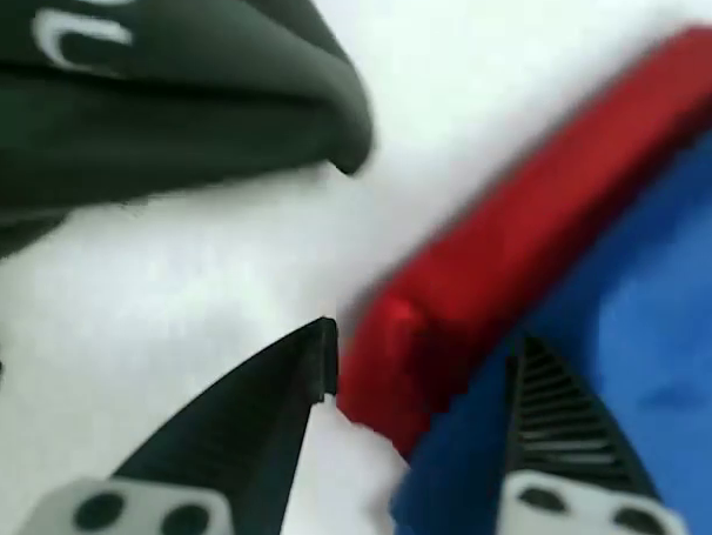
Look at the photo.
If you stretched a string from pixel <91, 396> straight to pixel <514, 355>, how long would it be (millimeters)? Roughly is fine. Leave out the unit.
133
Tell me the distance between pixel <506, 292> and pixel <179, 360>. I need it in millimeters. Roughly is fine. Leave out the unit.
104
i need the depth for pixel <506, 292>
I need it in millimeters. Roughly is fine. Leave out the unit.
139
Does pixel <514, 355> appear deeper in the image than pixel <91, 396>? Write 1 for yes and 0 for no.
0
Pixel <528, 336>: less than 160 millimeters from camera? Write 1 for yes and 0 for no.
1
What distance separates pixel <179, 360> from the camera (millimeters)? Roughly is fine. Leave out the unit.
171
